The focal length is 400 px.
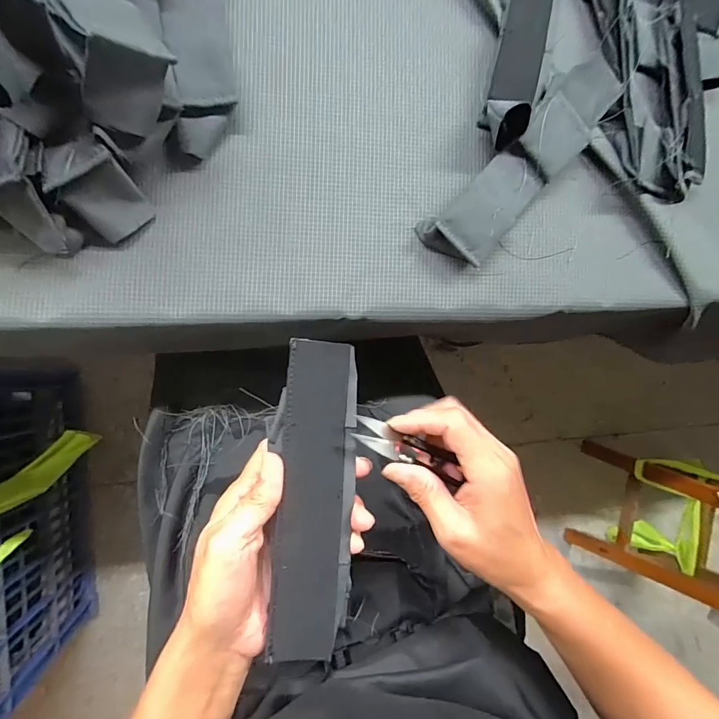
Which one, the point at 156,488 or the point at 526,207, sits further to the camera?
the point at 156,488

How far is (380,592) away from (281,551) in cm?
11.6

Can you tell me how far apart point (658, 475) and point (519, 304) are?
2.877ft

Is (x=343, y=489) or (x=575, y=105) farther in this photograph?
(x=575, y=105)

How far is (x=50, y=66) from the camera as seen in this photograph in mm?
226

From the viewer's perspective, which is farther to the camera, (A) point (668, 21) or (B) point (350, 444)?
(A) point (668, 21)

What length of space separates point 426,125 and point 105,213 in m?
0.26

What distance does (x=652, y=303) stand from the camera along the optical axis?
1.126ft

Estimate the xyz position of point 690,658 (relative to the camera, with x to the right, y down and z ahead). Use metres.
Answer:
(0.976, 0.880, 1.172)

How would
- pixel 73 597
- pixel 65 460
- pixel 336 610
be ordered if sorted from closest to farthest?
pixel 336 610 → pixel 65 460 → pixel 73 597

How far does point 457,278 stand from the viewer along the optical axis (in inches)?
12.68

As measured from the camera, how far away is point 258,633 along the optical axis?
8.74 inches

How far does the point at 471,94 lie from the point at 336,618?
0.40 m

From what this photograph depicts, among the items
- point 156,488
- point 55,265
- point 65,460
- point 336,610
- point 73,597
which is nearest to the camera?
point 336,610

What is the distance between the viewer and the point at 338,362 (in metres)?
0.25

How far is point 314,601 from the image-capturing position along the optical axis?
228 mm

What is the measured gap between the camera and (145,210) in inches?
11.03

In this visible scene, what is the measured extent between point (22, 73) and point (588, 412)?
4.309 feet

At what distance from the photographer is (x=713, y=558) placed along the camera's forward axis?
1.15m

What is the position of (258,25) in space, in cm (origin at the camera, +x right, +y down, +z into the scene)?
(-7.9, -26.1, 31.1)

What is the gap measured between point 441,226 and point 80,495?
1.14 meters

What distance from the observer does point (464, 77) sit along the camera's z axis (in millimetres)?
334

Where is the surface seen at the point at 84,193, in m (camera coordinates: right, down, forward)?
(-0.176, -0.106, 0.254)
